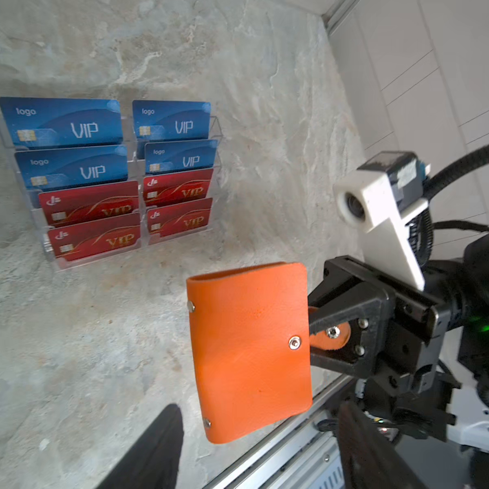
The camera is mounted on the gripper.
Is the snap stud @ (294, 342) left or right of the gripper, and by how much, in mm? Roughly is fine. Count right as positive.
+24

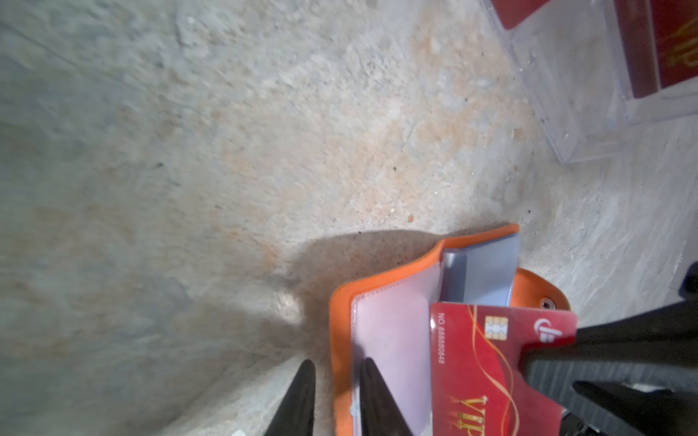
Is the red card @ (480, 359) left or right of the gripper, and by how much, in mm? Roughly is fine. Use signs: + is right.
+69

